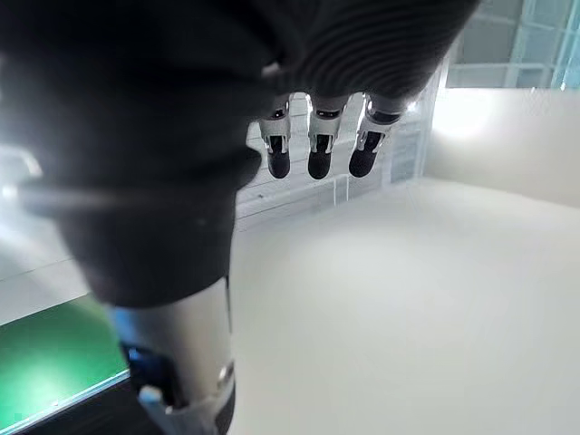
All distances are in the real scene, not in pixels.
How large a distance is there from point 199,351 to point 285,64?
77mm

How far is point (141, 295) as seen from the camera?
66 mm

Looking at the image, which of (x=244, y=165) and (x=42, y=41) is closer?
(x=42, y=41)

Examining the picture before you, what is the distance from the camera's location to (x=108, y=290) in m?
0.07

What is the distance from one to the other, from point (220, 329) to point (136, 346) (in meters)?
0.02

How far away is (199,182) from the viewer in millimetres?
59

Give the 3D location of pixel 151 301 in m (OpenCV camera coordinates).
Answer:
(-0.032, 0.018, 0.067)

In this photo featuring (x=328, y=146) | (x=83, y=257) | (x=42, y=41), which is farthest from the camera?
(x=328, y=146)

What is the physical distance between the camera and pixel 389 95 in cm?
8.8

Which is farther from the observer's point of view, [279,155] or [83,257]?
[279,155]

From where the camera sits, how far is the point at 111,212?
0.181 ft

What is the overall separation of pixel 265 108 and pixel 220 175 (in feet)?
0.07

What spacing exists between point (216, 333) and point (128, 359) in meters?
0.02

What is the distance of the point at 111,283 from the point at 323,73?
0.08 m

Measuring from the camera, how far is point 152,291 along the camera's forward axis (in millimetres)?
66

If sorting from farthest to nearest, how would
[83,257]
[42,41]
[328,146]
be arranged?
[328,146] → [83,257] → [42,41]

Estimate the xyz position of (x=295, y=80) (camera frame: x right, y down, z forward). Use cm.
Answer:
(0.4, -4.2, 7.7)

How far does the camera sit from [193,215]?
6.3 cm

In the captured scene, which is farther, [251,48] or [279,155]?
[279,155]

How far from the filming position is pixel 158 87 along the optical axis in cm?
4.8

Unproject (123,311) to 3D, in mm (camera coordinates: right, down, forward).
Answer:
(-40, 21, 69)

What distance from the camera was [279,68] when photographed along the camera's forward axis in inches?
2.55
